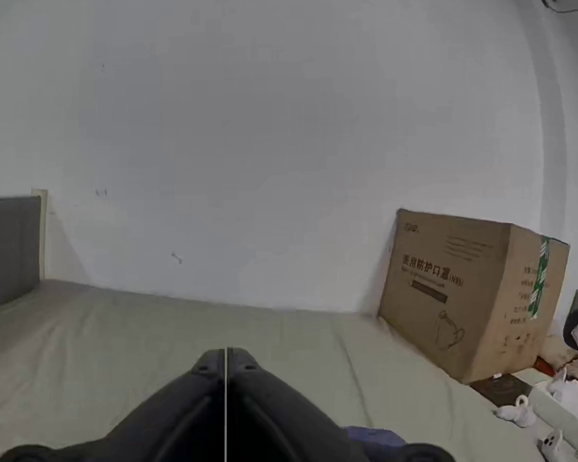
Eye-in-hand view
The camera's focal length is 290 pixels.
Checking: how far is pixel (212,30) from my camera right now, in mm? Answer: 969
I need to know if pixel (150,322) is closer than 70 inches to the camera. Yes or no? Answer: yes
